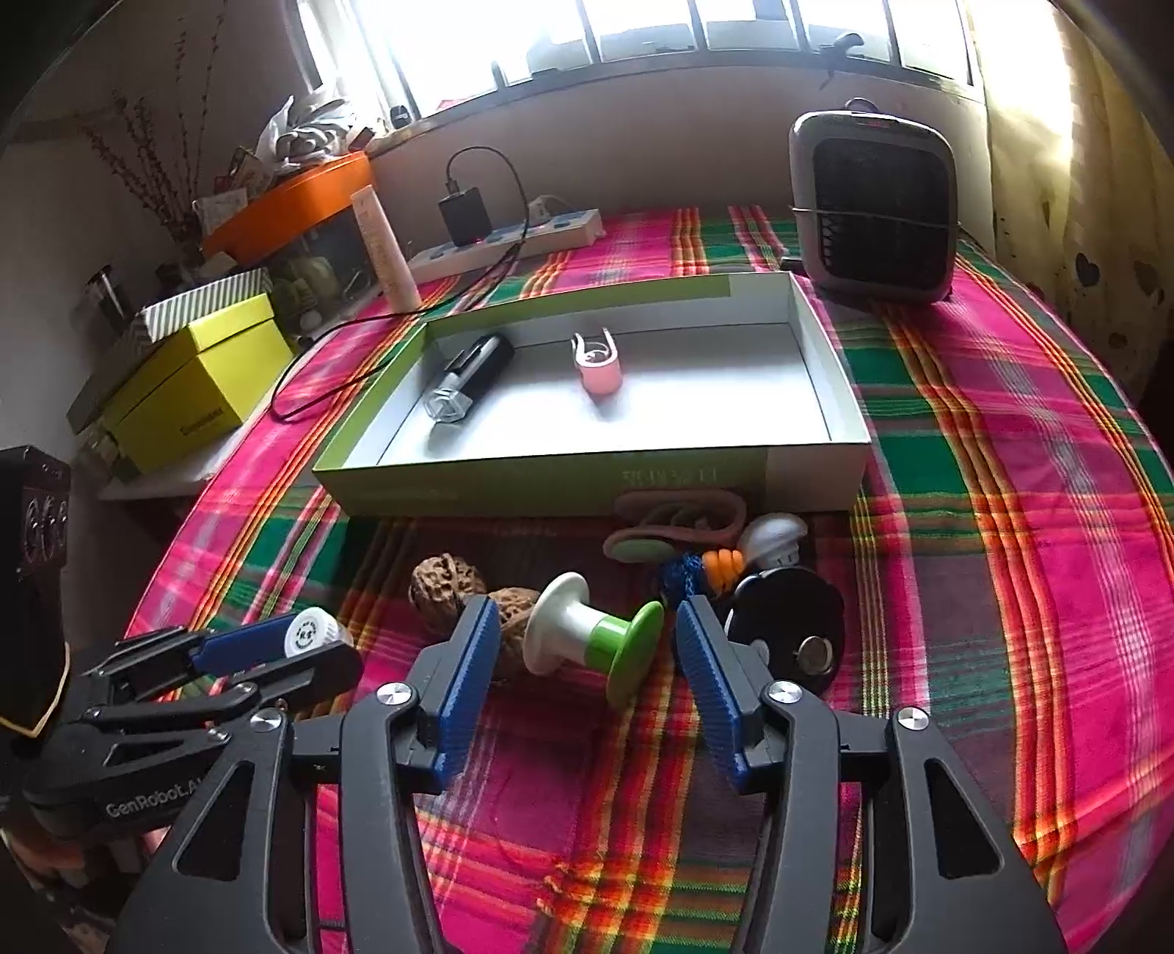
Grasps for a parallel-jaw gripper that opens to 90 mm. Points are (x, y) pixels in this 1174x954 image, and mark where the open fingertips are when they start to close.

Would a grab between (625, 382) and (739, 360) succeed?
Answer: No

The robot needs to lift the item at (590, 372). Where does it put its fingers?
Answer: [[561, 379], [637, 359]]

